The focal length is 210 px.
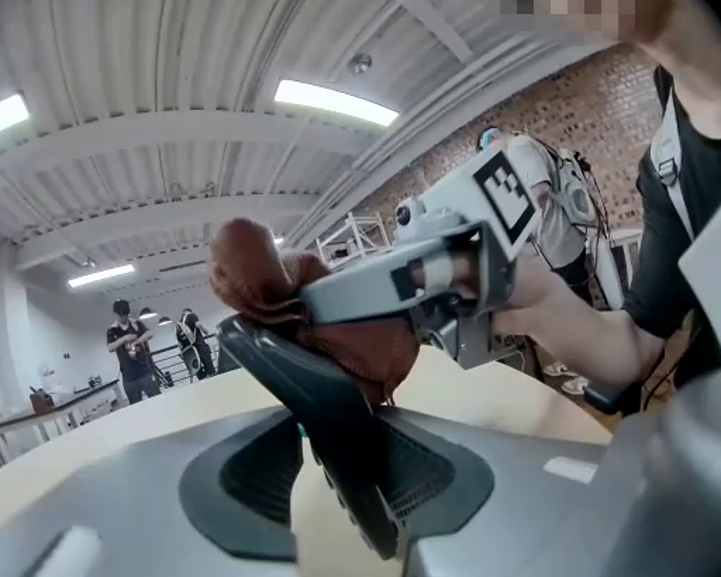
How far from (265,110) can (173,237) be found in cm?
308.2

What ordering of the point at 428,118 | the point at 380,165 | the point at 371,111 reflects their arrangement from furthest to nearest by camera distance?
the point at 380,165, the point at 428,118, the point at 371,111

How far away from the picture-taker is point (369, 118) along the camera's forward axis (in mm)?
1821

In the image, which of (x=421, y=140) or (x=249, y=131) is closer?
(x=249, y=131)

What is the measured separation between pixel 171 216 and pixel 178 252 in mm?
1789

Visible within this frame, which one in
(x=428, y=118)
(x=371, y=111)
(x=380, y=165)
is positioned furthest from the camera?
(x=380, y=165)

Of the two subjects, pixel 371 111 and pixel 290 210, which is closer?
pixel 371 111

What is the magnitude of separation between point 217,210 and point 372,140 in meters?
2.658

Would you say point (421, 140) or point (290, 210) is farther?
point (290, 210)

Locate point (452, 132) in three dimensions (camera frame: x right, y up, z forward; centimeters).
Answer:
(122.8, 199.8, 236.1)

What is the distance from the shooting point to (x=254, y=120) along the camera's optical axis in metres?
1.769

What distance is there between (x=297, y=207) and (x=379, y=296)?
4.170m

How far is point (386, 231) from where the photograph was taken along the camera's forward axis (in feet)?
11.178

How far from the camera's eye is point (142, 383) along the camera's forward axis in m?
1.512

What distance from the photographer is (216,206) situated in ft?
9.232

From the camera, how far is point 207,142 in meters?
1.830

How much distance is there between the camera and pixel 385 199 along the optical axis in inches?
130.51

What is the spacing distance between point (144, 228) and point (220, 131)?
191.6cm

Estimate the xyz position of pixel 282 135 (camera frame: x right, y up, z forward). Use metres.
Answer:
(-0.827, 1.755, 2.028)

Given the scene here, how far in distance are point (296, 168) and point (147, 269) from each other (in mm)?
3814

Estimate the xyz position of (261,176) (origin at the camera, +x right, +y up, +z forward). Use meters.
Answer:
(-1.508, 1.799, 2.920)

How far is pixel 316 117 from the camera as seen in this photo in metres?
2.191

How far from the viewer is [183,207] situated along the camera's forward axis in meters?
2.471
